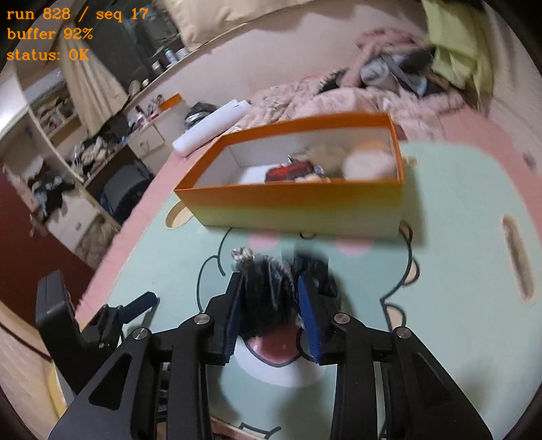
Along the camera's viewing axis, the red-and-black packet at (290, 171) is 225 millimeters out.
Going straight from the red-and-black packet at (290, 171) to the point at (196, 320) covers 188 millimeters.
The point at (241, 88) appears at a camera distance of 1216 millimeters.
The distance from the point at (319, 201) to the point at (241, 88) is 1438 millimeters.
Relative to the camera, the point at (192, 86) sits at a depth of 1240 millimeters.
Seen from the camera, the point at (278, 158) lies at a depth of 289 millimeters.
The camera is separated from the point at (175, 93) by 1293 millimeters.
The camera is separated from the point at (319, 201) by 155 millimeters.
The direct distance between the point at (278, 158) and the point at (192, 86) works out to 1480 millimeters.
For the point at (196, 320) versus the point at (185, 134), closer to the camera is the point at (196, 320).
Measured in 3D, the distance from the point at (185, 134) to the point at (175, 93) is 602 millimeters.
